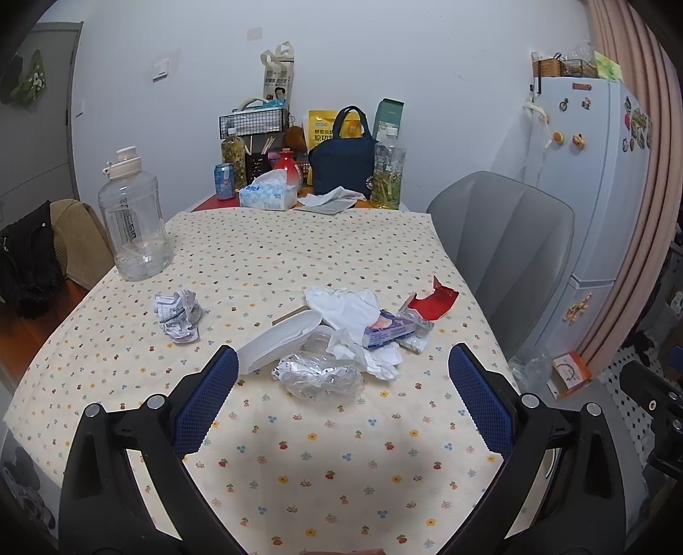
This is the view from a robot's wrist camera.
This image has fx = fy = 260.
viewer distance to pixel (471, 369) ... 8.6 centimetres
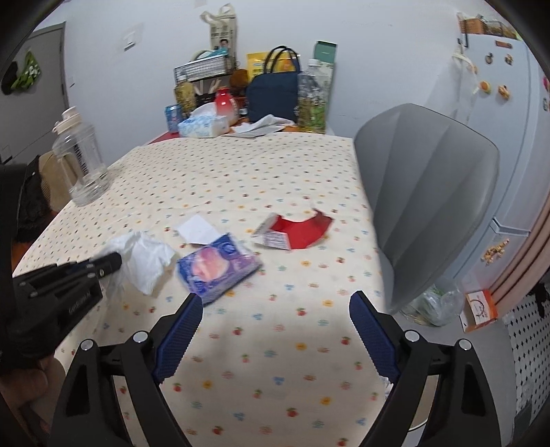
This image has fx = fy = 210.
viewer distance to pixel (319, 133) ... 57.3 centimetres
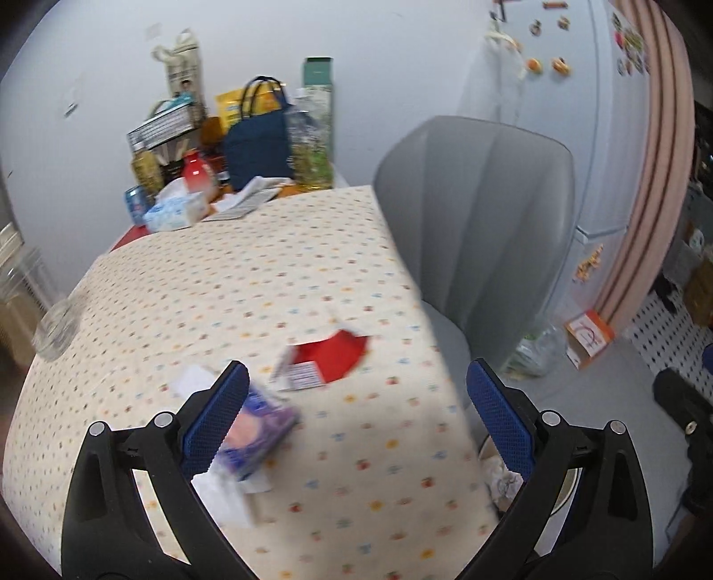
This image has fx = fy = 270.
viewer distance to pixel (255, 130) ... 54.4 centimetres
